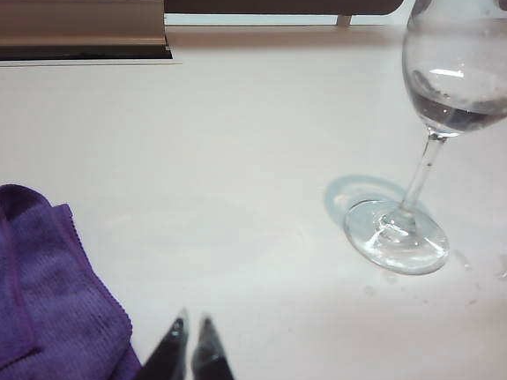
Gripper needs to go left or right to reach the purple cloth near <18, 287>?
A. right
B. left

B

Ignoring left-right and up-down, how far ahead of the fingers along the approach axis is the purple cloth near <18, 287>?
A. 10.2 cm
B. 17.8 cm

A

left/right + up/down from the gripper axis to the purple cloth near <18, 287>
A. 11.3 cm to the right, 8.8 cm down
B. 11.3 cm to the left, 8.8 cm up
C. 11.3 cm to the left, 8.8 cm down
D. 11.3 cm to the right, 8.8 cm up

C

